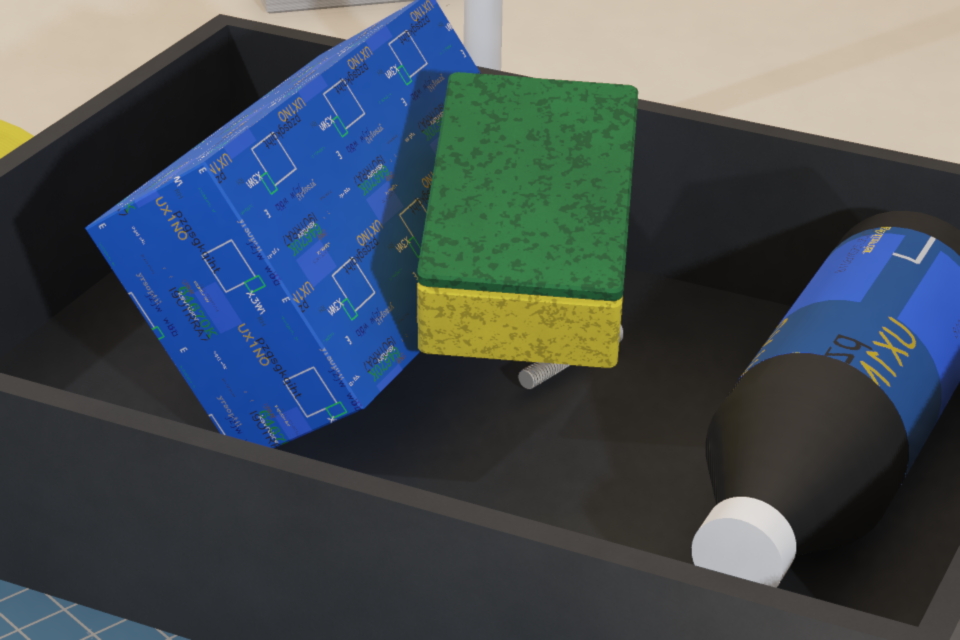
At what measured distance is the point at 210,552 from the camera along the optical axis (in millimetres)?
730

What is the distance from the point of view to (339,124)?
2.767 ft

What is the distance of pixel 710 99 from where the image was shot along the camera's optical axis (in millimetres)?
1126

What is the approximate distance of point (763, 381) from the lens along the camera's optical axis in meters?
0.771

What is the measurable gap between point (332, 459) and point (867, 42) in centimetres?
47.1

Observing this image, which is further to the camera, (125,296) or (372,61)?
(125,296)

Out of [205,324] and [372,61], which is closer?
[205,324]

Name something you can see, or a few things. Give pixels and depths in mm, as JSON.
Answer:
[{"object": "sponge", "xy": [528, 220], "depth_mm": 809}]

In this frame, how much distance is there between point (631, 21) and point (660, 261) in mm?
281

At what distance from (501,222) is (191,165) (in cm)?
10.7

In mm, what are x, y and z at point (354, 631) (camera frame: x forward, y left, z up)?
(718, 38, -95)

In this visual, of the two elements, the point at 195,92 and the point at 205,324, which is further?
the point at 195,92

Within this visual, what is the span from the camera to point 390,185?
85.4 centimetres

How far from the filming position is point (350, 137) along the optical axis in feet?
2.775

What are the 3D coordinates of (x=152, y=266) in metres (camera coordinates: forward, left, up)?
(0.811, 0.113, 0.018)

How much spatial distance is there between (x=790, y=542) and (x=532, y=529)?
0.327 ft

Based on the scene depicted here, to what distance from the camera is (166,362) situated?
2.938ft

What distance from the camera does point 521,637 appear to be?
0.690 m
